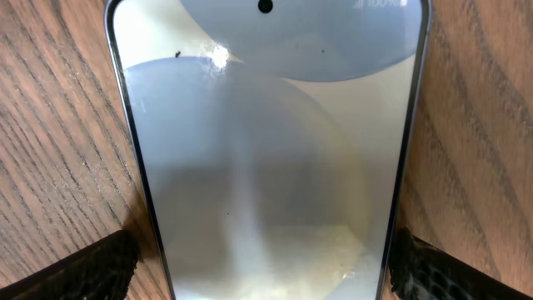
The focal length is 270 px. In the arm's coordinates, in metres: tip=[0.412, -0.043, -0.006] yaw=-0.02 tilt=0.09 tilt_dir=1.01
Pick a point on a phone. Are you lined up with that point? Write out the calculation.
Phone: pixel (266, 150)
Spot straight below the gripper: (264, 246)
Offset right in the picture: about 0.001 m
Offset up in the picture: about 0.037 m
Picture right, in the arm's axes = (cos(yaw), sin(yaw)) = (cos(-0.02), sin(-0.02)) = (1.000, -0.020)
Picture up, in the arm's axes = (-sin(yaw), cos(yaw)) = (0.020, 1.000)
Move = offset right * picture right + offset up * picture up = 0.001 * (1.000, -0.020) + 0.037 * (0.020, 1.000) = (0.002, 0.037) m
New position = tip + move = (0.412, -0.043) + (0.002, 0.037) = (0.414, -0.006) m
Length of the move = sqrt(0.002^2 + 0.037^2) = 0.037 m
Lined up (within 0.02 m)? 0.037 >= 0.02, so no
